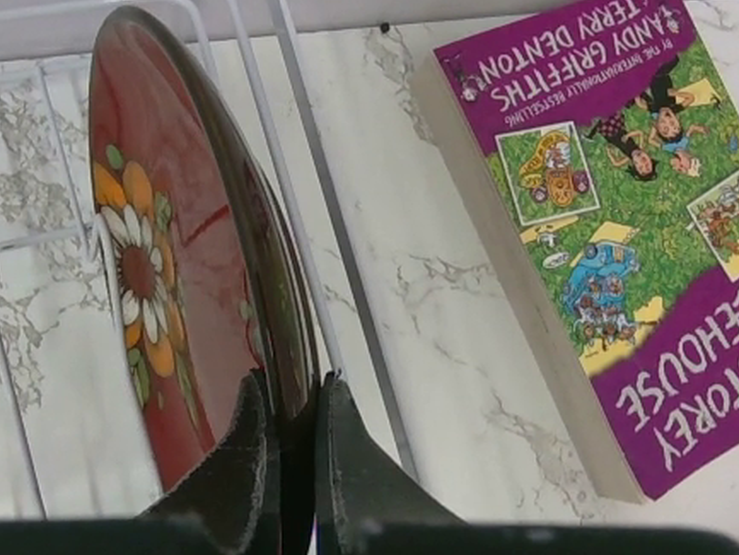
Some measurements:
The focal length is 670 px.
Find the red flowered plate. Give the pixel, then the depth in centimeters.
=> (x=169, y=268), 18.5 cm
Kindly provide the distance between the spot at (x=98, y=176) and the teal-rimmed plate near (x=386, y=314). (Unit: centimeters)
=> The camera can't see the teal-rimmed plate from here.
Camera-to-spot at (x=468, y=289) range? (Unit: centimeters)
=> 29.2 cm.
